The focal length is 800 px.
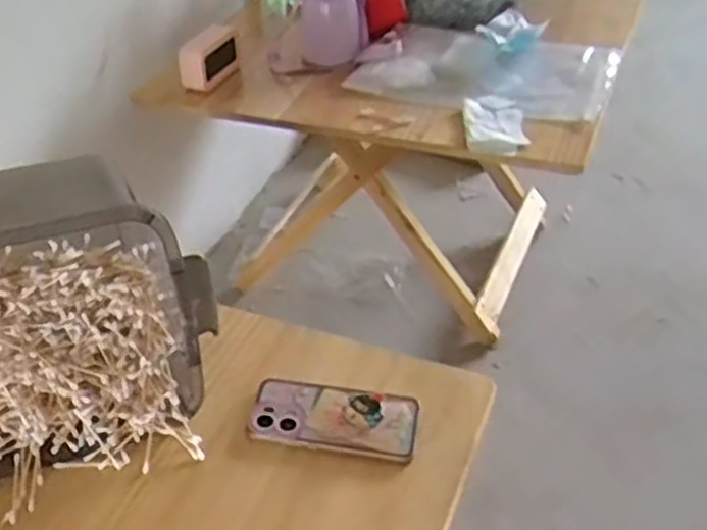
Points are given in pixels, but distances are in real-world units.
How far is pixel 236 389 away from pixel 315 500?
159 mm

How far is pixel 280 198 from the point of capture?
2.207 m

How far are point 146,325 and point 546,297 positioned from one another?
126.1 cm

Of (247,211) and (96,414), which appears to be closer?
(96,414)

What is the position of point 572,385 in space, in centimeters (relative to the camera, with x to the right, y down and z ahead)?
(45.5, 25.9, 175.7)

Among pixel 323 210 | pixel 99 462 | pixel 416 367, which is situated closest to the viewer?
pixel 99 462

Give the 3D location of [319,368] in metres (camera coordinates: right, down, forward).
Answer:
(-0.037, 0.111, 0.848)

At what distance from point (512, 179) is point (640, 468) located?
757 millimetres

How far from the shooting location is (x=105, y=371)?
2.503 ft

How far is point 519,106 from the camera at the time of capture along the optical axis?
4.584 ft

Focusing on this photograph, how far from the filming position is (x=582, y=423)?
1661mm

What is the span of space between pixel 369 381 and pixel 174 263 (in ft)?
0.832

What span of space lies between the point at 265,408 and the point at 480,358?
1.013 meters

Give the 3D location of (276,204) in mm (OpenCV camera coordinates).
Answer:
(-212, -164, 2179)

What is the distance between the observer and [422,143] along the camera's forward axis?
126.1cm

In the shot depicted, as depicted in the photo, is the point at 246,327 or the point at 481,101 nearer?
the point at 246,327

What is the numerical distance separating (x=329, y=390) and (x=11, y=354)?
0.322 meters

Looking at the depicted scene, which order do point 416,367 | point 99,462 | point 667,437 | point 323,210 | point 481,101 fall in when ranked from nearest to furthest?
1. point 99,462
2. point 416,367
3. point 481,101
4. point 667,437
5. point 323,210

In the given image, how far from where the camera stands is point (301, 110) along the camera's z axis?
1.469 meters

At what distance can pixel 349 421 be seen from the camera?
778mm

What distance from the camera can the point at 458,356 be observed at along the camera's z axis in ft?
5.991

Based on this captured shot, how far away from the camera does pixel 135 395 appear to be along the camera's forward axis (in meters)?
0.759
